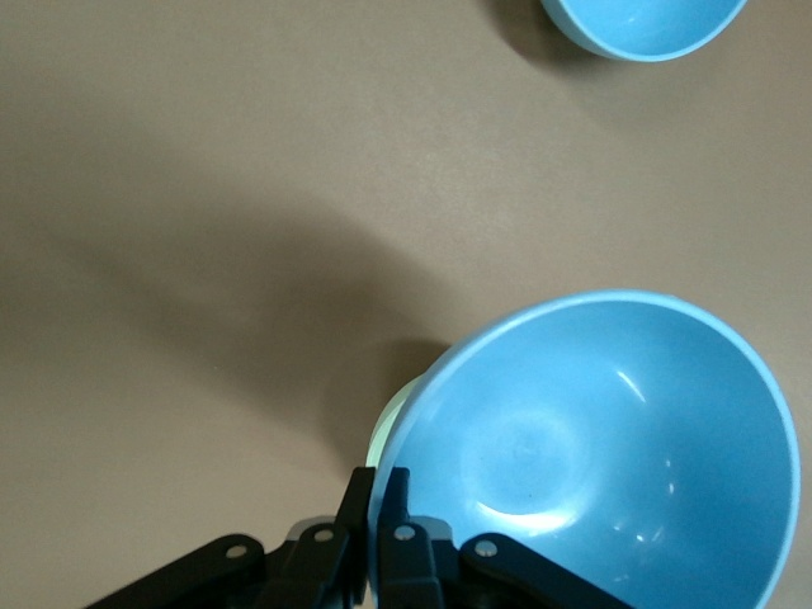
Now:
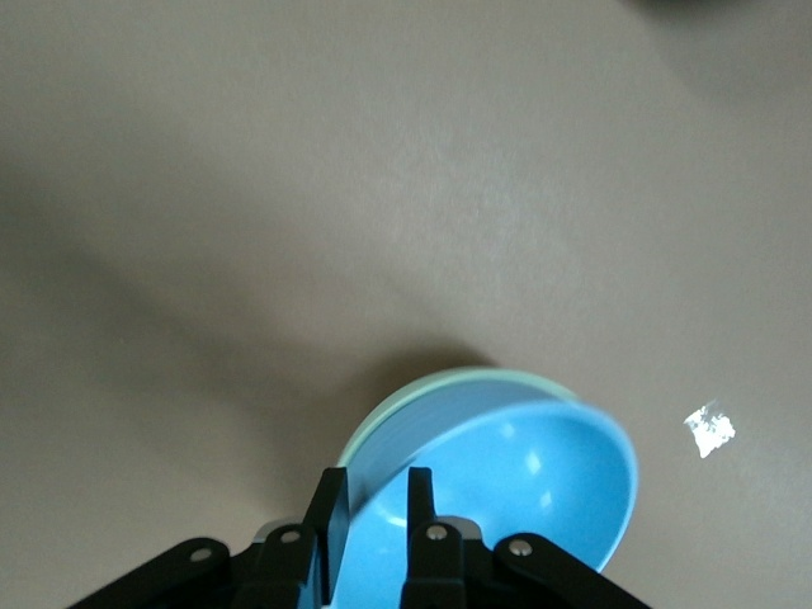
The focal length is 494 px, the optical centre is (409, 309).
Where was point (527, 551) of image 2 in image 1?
on the gripper
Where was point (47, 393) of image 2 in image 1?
[170, 410]
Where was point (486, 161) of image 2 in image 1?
[451, 203]
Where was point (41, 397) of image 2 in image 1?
[166, 413]
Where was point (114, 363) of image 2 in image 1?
[211, 383]
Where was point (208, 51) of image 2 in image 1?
[243, 160]
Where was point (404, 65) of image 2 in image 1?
[383, 145]
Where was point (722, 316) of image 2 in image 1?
[641, 284]
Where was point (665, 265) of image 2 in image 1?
[593, 255]
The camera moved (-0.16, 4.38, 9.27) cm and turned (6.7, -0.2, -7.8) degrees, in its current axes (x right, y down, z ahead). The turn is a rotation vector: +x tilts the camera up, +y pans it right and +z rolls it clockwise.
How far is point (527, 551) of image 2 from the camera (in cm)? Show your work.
Match in image 1: it moves with the camera, so can't triangulate
Depth by eye ≈ 10.7 cm
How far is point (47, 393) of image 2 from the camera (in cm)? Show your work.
Match in image 1: (170, 410)
Lens distortion: small
Corrected for the turn = (170, 410) rotated by (-6.7, 0.2, 7.8) degrees = (150, 437)
Parallax in x = 150 − 47 = 103 px
Pixels from centre = 150 − 409 = -259 px
Depth = (focal length × move right − pixels from centre × move ahead) ÷ parallax = (494 × (-0.16) − (-259) × 9.27) ÷ 103 = (-79.04 − (-2400.93)) ÷ 103 = 2321.89 ÷ 103 = 22.5 cm
